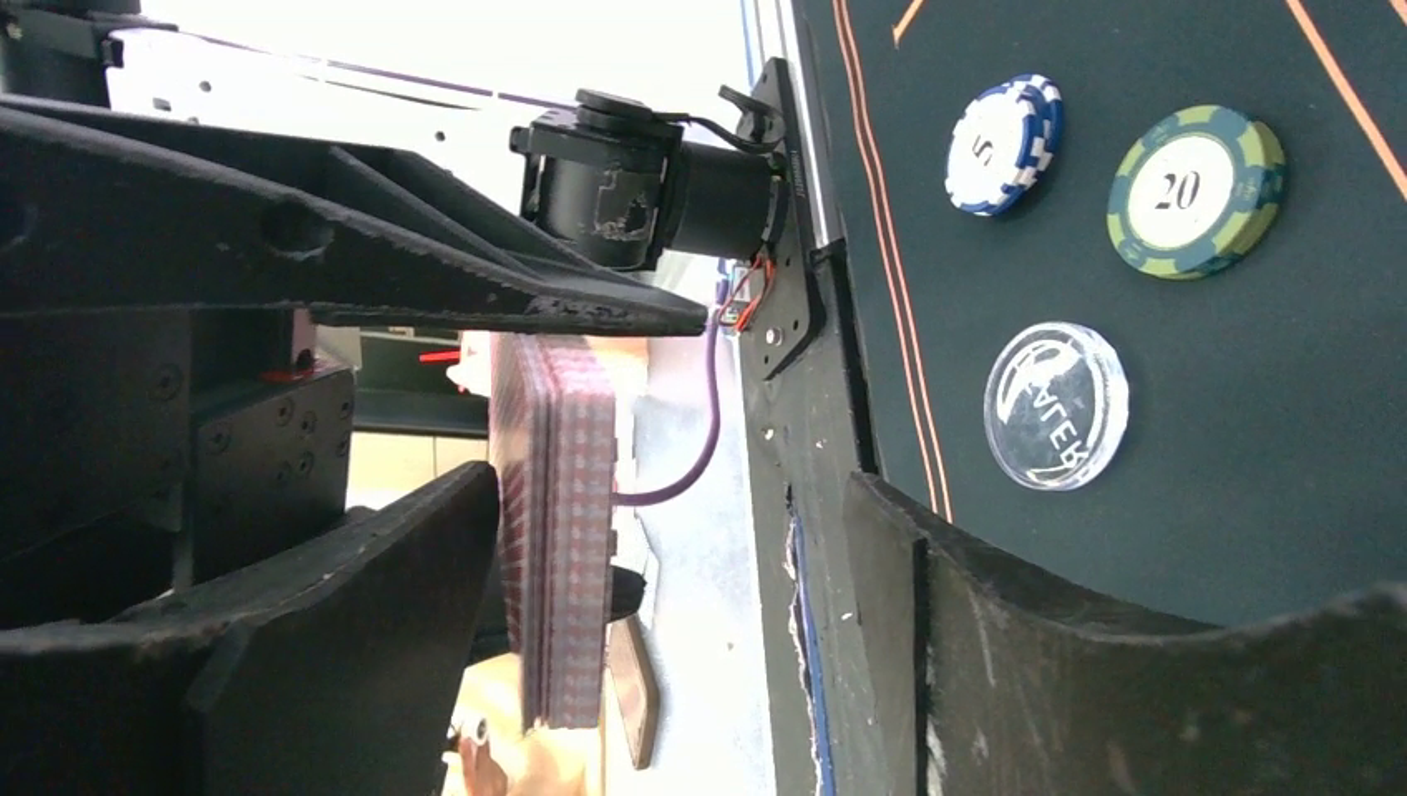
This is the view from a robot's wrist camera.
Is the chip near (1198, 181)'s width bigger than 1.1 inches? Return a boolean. True
